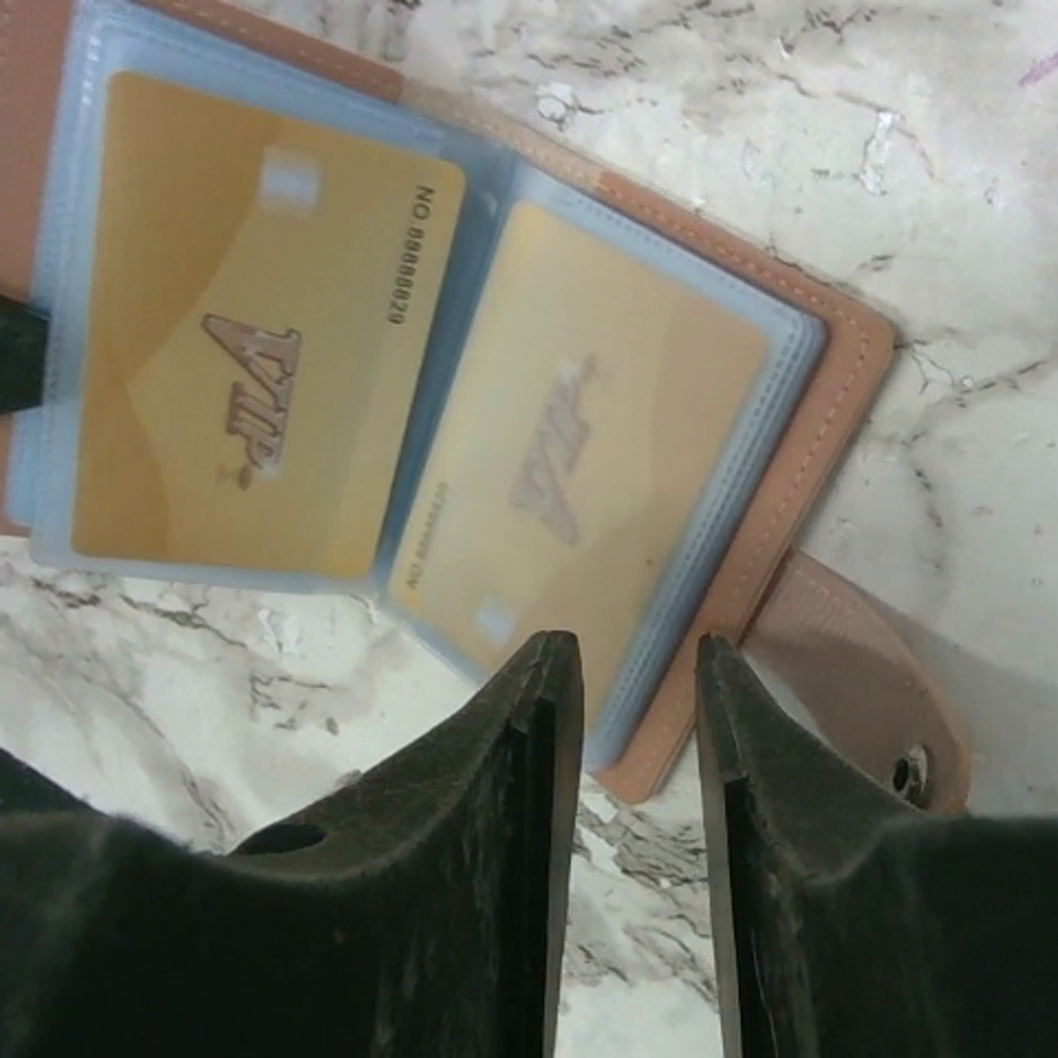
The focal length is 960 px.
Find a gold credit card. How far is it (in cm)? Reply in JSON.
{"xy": [276, 221], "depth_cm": 15.6}
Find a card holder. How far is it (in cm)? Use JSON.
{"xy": [199, 45], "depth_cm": 14.1}
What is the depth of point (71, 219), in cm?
14.7
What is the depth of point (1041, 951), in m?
0.03
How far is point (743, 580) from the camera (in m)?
0.17
